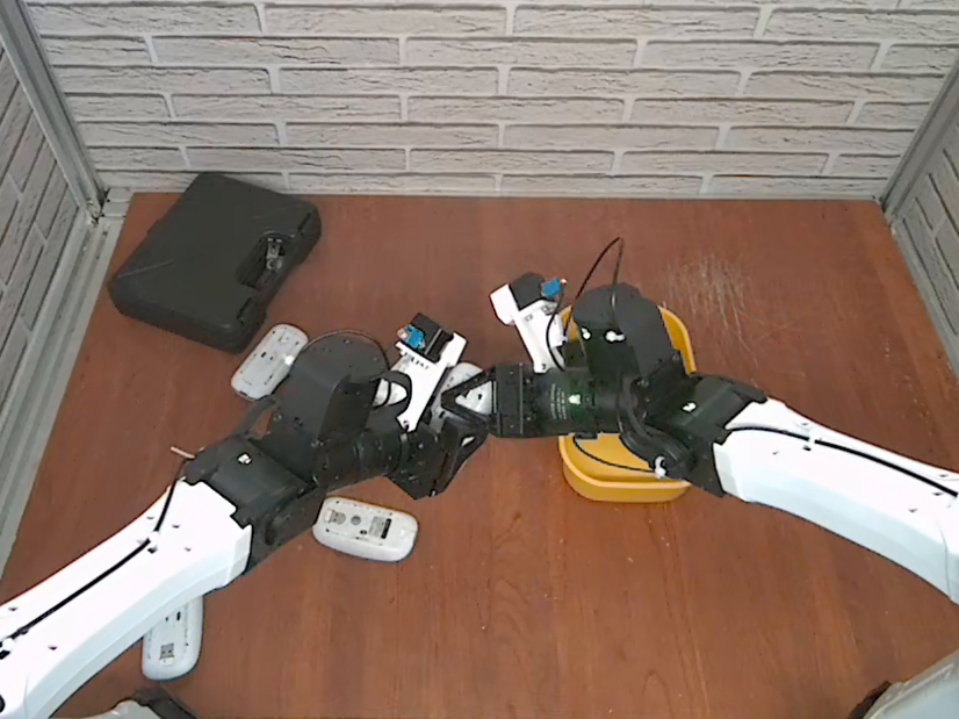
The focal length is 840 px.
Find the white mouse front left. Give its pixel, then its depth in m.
(174, 652), 0.815 m
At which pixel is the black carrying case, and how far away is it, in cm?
(206, 270), 107.0 cm
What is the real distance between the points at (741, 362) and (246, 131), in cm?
73.2
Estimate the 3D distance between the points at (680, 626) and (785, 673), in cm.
10.6
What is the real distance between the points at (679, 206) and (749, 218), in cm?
10.0
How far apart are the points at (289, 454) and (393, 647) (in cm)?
33.4
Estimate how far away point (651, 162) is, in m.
1.22
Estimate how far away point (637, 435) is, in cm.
64.3
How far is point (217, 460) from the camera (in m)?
0.59
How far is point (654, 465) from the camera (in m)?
0.63
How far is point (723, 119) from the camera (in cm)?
116.1
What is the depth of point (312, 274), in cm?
114.3
